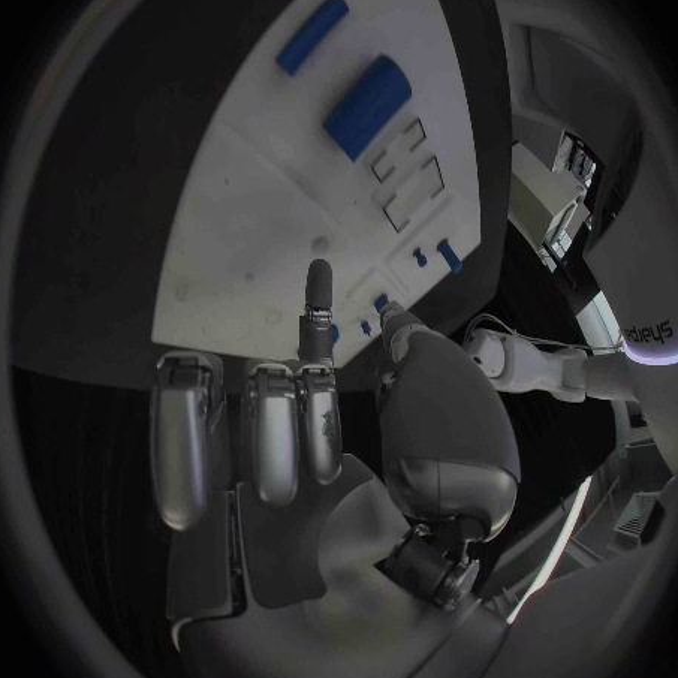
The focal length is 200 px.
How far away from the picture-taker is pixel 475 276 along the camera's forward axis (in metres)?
0.421

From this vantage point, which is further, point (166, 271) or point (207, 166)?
point (166, 271)

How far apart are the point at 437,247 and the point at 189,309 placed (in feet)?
1.097

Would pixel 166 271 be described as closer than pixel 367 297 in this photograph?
Yes

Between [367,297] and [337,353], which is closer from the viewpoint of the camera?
[367,297]

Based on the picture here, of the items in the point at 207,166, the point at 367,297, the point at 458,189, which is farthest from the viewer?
the point at 367,297

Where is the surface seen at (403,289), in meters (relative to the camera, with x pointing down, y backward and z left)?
(-0.067, -0.324, -0.108)

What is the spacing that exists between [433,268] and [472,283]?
0.742 ft

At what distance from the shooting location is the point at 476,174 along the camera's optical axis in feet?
0.635

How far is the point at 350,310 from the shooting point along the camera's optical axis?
31.4 cm

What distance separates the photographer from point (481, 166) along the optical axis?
0.620 ft

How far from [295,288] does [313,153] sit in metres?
0.114

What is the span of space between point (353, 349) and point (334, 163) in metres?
0.317

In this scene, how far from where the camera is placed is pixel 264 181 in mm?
124

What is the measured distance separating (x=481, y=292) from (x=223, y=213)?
654 mm

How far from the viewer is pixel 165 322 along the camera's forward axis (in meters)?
0.180

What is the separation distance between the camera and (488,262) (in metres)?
0.399

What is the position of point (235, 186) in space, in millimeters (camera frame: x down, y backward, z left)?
(-87, -117, 73)

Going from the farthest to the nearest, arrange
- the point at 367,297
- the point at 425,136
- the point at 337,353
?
1. the point at 337,353
2. the point at 367,297
3. the point at 425,136

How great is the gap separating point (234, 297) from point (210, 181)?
11.4cm

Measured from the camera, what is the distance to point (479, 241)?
312 millimetres

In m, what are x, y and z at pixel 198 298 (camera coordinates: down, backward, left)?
(-0.035, -0.183, 0.151)

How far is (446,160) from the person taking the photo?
17.0cm
